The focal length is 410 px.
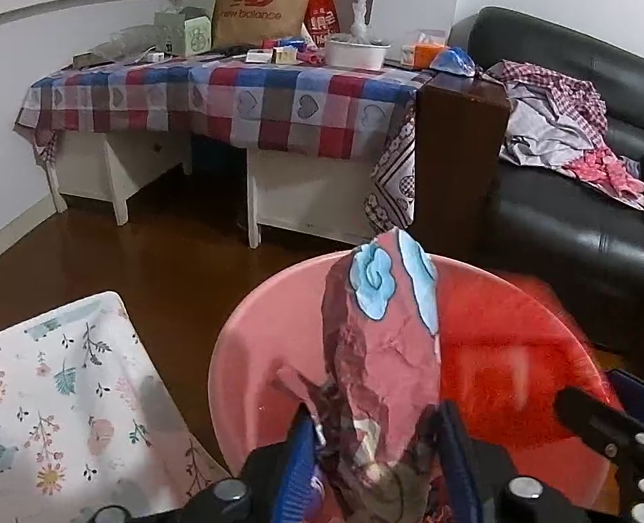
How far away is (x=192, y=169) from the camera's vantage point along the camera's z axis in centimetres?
163.6

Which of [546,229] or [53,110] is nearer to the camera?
[546,229]

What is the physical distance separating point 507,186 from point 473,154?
0.122 meters

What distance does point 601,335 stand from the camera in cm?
86.7

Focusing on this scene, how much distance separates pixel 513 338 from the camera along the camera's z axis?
0.260m

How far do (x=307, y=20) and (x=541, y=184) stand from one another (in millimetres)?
1015

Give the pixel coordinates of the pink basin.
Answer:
[251, 338]

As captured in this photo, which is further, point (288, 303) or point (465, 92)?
point (465, 92)

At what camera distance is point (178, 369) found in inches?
32.76

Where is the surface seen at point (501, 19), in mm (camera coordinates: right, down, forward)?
(535, -802, 1066)

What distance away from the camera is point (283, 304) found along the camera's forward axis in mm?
256

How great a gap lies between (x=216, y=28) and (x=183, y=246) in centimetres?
70.9

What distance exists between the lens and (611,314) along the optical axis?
81.7cm

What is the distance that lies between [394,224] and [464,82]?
393 millimetres

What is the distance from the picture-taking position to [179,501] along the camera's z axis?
7.04 inches

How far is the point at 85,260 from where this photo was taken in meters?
1.139

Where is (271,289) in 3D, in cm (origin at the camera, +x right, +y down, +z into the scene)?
(-3.0, 1.6, 24.7)
